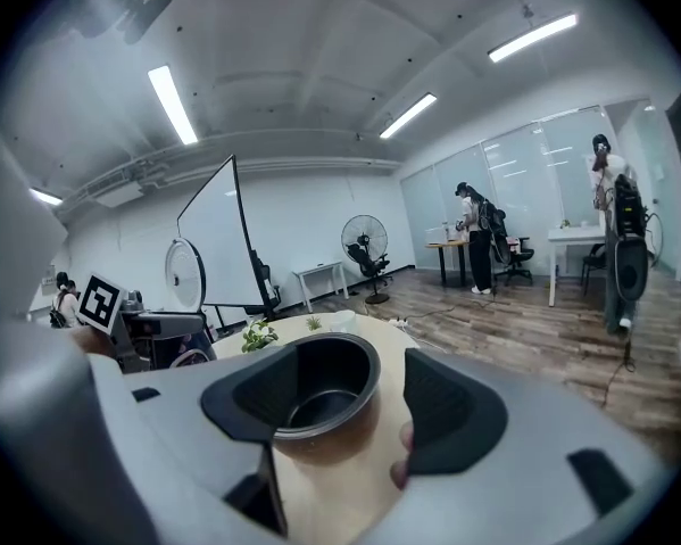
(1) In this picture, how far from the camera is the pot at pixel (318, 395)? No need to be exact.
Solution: 0.4 m
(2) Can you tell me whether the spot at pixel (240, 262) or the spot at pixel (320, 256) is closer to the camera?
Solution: the spot at pixel (240, 262)
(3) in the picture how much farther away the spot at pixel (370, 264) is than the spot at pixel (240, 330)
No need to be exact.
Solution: 0.7 m
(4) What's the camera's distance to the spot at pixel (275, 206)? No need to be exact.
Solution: 3.1 m
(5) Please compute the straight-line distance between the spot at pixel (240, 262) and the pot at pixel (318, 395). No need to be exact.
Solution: 0.9 m
